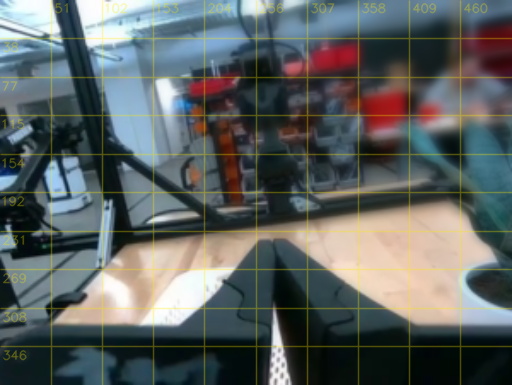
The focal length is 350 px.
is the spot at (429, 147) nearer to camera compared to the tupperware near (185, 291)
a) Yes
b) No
a)
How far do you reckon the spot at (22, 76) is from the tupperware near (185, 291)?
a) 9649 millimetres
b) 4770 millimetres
b)
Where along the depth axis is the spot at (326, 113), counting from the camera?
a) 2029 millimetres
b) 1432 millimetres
a)
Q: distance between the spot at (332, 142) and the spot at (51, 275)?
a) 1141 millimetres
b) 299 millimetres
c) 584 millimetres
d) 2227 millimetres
d)
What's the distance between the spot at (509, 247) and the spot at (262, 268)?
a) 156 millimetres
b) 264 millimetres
b)
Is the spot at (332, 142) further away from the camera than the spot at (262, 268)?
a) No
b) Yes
b)
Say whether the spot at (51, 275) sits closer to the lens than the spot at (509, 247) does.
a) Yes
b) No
b)
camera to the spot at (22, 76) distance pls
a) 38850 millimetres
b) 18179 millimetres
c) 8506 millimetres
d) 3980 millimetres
d)
